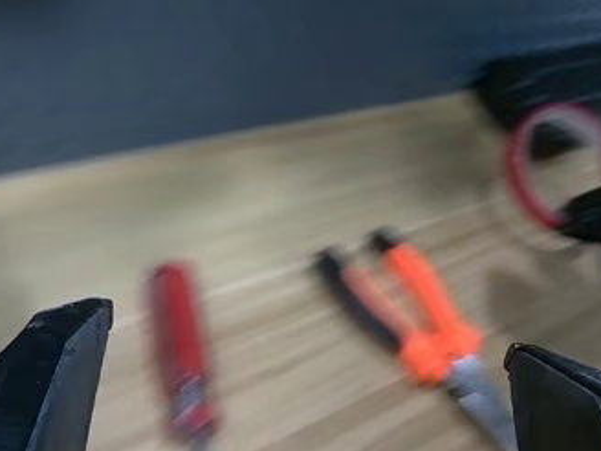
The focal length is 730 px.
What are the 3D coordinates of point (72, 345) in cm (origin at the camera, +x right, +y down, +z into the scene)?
(-3.3, 1.7, 10.2)

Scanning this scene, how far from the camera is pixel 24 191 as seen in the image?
1.165 feet

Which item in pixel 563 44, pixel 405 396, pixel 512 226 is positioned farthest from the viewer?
pixel 563 44

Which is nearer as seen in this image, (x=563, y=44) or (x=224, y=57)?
(x=224, y=57)

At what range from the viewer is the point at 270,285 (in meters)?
0.362

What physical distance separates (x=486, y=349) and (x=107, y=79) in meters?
0.229

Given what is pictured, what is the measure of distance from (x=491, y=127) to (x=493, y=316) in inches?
6.63

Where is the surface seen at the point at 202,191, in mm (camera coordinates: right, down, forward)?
(-53, -17, 395)

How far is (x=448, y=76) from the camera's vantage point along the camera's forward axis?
54.3 centimetres

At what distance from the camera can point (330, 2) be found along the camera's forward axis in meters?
0.409

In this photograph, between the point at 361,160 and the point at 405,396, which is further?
the point at 361,160

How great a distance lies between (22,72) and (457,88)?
346mm

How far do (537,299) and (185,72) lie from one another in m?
0.225

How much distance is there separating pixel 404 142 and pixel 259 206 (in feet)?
0.398

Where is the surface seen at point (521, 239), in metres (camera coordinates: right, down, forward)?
(0.130, 0.009, 0.436)

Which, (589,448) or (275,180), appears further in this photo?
(275,180)

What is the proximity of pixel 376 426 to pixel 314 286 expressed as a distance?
0.265 feet

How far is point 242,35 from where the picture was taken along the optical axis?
382 mm

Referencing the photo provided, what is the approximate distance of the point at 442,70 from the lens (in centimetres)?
53.6

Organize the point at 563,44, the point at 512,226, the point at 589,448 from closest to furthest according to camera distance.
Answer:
the point at 589,448 → the point at 512,226 → the point at 563,44

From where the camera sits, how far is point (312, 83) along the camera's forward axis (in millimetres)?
446

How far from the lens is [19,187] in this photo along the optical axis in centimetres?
35.3

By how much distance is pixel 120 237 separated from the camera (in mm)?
358
